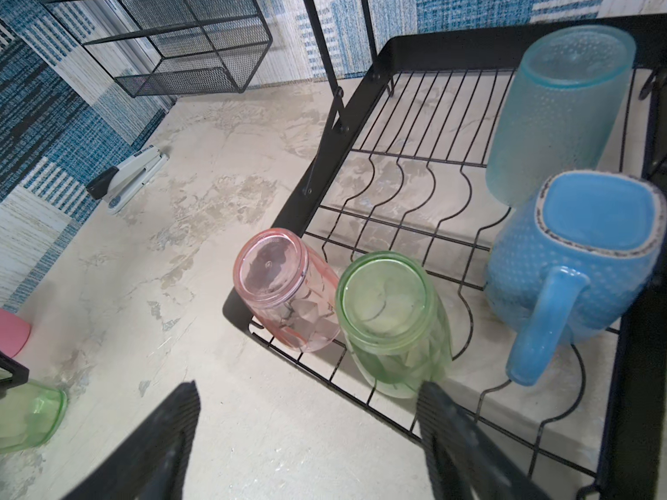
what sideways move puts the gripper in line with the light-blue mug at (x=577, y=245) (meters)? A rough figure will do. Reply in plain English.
The side-to-side move that centers the gripper on the light-blue mug at (x=577, y=245) is 0.14 m to the right.
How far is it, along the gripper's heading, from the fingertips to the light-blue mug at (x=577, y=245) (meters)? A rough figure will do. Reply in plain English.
The axial distance from the jaws to the light-blue mug at (x=577, y=245) is 0.07 m.
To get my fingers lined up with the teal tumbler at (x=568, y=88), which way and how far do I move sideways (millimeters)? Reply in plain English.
To line the gripper up with the teal tumbler at (x=568, y=88), it needs to move 167 mm to the right.
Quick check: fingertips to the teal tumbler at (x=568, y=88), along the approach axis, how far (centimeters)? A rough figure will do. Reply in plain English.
Measured along the approach axis, the fingertips are short of the teal tumbler at (x=568, y=88) by 15 cm.
